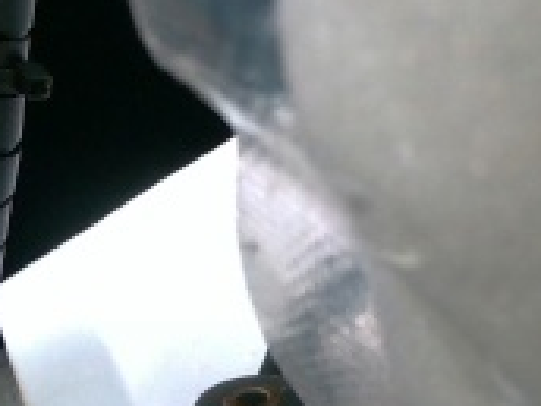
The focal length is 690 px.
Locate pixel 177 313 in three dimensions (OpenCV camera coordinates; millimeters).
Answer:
(-39, 49, 317)

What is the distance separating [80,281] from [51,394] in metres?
0.06

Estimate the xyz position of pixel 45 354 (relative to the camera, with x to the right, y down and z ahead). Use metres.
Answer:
(-0.100, 0.070, 0.335)

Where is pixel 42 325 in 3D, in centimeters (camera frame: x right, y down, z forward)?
(-10.5, 5.9, 35.0)

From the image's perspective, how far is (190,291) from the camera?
32.4 cm

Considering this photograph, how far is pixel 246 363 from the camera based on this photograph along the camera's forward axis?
10.97 inches

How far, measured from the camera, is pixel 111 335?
32.5cm

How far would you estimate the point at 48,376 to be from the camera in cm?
32.4

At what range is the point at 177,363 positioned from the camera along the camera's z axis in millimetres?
295

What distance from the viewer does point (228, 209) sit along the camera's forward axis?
0.36 m

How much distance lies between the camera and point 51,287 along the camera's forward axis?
1.207ft

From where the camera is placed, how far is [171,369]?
29.4 cm

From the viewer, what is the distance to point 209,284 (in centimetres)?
32.2
